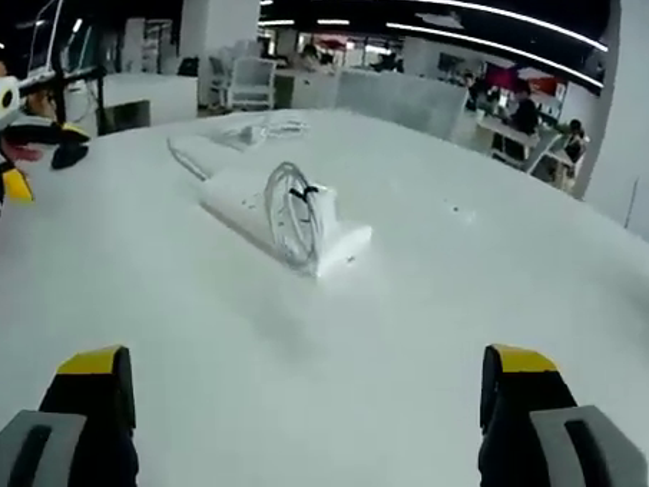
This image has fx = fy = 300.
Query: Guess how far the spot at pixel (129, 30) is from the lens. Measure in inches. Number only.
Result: 149.1
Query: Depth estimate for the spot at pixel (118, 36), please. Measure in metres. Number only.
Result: 3.642
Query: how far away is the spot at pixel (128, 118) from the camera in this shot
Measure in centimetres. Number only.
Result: 170.2
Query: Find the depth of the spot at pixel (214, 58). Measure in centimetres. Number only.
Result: 361.3
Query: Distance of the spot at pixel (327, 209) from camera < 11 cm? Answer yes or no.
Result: No.
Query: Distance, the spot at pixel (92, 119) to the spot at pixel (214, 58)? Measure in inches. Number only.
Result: 115.7
